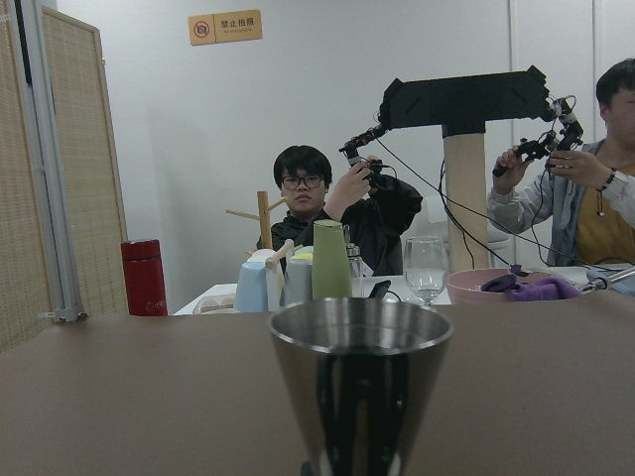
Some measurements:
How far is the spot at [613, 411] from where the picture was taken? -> 0.389 meters
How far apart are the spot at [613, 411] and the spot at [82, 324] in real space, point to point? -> 0.729 meters
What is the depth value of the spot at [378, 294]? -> 1.048 meters
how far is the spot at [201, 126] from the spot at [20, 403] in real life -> 2.315 meters
